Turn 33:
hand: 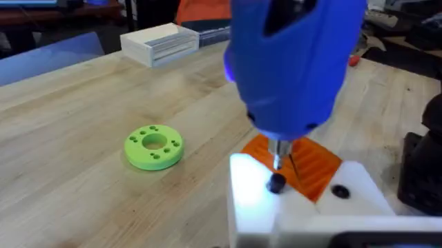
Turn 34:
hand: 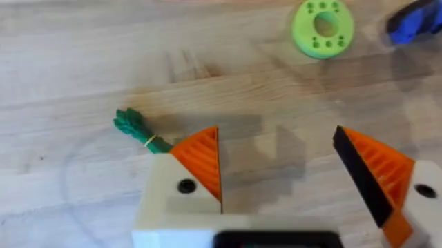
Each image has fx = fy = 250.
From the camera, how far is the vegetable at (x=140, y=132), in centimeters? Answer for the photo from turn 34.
31.4 centimetres
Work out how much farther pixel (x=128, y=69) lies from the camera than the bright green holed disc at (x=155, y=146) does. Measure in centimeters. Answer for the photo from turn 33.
20.6 centimetres
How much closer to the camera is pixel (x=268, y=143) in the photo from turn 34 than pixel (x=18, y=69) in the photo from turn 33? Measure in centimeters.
86.4 centimetres
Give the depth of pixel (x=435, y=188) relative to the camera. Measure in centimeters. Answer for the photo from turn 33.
36.0 centimetres
